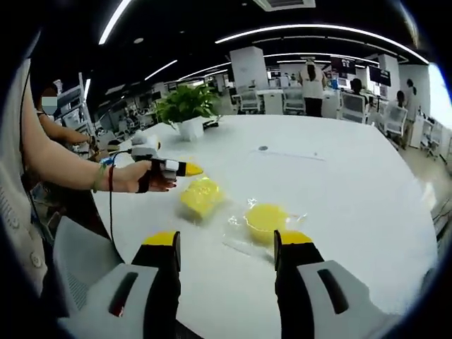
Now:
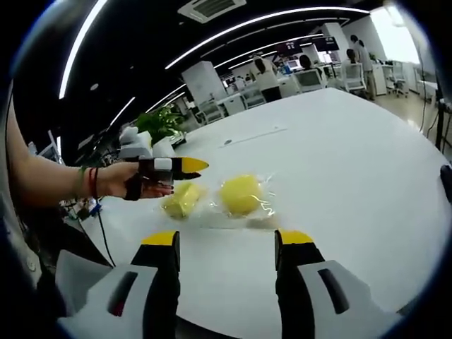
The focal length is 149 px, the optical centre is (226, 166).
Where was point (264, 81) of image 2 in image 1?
[310, 89]
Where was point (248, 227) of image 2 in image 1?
[264, 259]
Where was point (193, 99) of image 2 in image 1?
[233, 80]
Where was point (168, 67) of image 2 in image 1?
[218, 42]
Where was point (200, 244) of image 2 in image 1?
[211, 257]
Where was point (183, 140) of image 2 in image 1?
[216, 124]
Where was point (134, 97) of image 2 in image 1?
[175, 60]
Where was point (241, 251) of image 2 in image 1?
[248, 278]
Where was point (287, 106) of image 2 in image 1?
[328, 129]
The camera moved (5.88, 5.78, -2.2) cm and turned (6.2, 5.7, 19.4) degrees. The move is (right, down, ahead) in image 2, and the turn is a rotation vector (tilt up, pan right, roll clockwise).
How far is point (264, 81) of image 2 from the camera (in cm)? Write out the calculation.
In image 1: (310, 89)
Lens distortion: too large to triangulate
Depth ≈ 235.2 cm
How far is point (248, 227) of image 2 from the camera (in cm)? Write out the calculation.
In image 1: (264, 259)
Lens distortion: too large to triangulate
Depth ≈ 23.6 cm
